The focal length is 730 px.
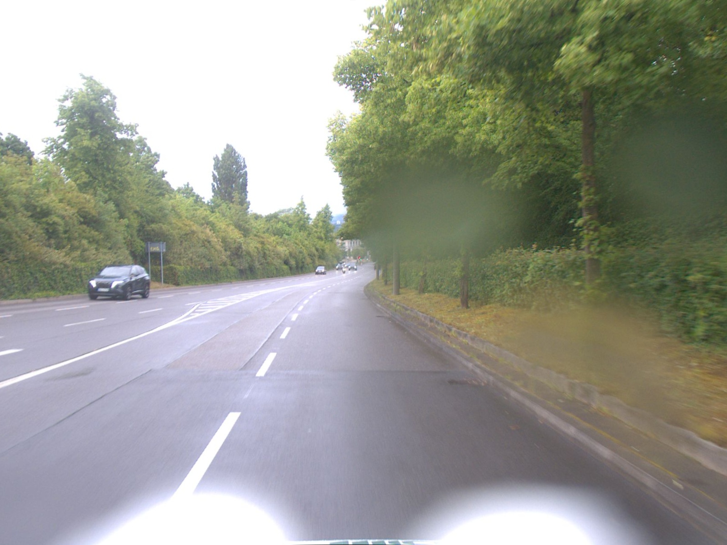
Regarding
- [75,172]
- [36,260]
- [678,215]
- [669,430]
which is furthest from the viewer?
[75,172]

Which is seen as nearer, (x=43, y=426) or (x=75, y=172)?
(x=43, y=426)

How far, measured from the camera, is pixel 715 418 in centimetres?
595

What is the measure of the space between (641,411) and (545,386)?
8.23 feet

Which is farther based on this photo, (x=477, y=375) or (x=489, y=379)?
(x=477, y=375)

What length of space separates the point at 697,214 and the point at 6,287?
26072 mm

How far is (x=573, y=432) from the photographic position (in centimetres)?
690

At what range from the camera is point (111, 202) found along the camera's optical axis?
51004 mm

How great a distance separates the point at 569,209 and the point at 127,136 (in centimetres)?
3627

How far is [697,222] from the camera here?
1635 centimetres

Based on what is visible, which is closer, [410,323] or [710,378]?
[710,378]

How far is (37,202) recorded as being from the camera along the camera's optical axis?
118 feet

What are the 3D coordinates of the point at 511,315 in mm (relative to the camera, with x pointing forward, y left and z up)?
(15968, -3216, -893)

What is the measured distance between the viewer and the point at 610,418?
23.3 ft

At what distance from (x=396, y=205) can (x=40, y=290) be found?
16559mm

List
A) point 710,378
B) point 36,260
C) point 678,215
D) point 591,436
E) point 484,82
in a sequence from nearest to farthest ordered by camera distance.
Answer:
point 591,436
point 710,378
point 484,82
point 678,215
point 36,260

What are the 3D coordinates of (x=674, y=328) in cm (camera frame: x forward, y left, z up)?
(949, -398, -68)

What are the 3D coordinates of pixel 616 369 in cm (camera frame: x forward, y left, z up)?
(846, -289, -105)

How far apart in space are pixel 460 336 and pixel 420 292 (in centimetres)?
1579

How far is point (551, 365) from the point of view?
9.54m

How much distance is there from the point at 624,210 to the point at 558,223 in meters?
5.63

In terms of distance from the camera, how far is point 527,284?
15.7m

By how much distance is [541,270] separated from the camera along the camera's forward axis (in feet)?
48.3
